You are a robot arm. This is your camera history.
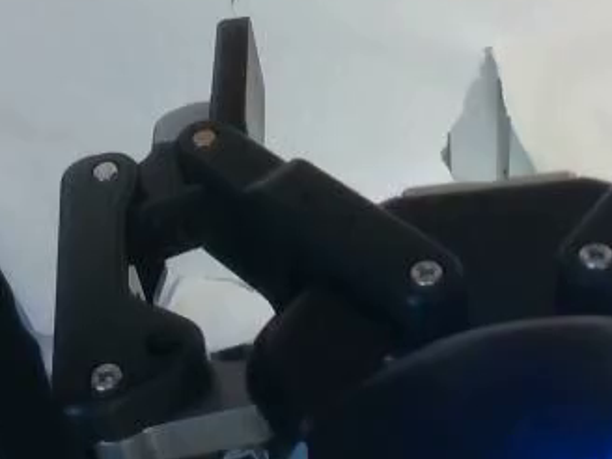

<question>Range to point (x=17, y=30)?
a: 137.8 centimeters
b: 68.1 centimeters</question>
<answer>b: 68.1 centimeters</answer>
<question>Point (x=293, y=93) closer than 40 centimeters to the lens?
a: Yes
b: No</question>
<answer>b: No</answer>
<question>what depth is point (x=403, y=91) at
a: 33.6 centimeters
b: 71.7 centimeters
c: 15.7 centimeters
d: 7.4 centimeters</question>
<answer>b: 71.7 centimeters</answer>
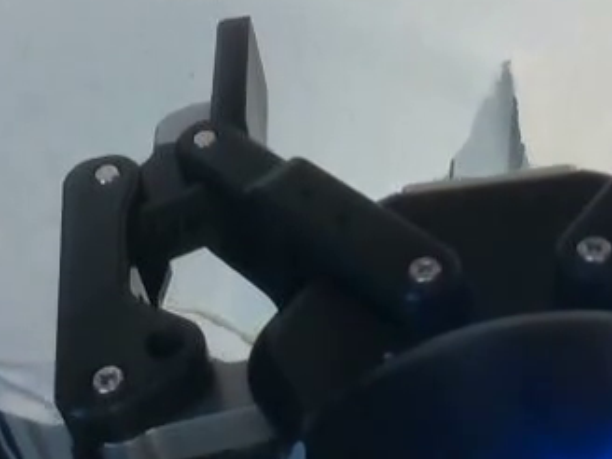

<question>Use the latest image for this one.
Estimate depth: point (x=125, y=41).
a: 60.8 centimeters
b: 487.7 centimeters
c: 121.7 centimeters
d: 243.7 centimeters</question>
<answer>a: 60.8 centimeters</answer>
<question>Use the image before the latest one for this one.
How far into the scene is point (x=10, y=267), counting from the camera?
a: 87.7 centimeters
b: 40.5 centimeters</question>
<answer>a: 87.7 centimeters</answer>
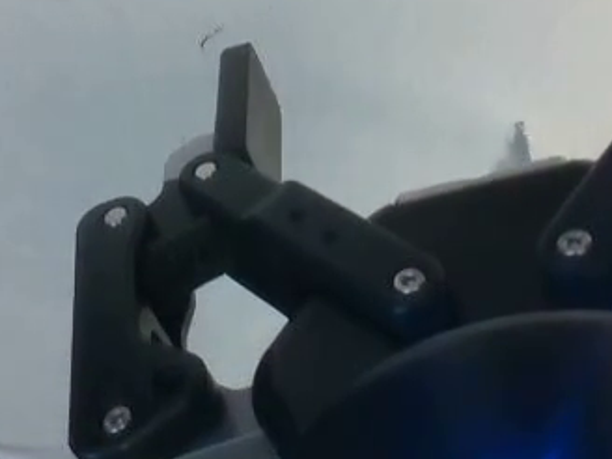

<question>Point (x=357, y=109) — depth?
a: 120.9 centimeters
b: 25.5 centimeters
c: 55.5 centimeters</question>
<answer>c: 55.5 centimeters</answer>
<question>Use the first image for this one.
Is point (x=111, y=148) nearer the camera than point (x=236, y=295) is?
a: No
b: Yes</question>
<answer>b: Yes</answer>
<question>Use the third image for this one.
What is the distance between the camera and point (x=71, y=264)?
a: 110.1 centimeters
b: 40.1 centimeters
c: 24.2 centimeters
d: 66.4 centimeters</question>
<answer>d: 66.4 centimeters</answer>
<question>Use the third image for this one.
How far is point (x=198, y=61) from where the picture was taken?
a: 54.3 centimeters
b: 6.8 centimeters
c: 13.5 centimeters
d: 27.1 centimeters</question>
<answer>a: 54.3 centimeters</answer>
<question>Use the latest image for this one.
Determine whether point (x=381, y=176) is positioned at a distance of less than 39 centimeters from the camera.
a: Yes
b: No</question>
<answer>b: No</answer>
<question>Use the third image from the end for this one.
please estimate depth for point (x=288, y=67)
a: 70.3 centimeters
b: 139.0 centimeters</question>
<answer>a: 70.3 centimeters</answer>
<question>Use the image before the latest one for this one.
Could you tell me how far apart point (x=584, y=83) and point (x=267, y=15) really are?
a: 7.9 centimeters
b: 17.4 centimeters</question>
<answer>b: 17.4 centimeters</answer>
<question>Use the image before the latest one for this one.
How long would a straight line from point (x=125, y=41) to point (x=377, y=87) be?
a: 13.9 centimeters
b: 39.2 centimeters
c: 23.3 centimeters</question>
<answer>a: 13.9 centimeters</answer>
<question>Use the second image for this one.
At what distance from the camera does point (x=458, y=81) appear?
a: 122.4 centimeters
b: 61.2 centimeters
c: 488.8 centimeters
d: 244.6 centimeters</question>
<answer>b: 61.2 centimeters</answer>
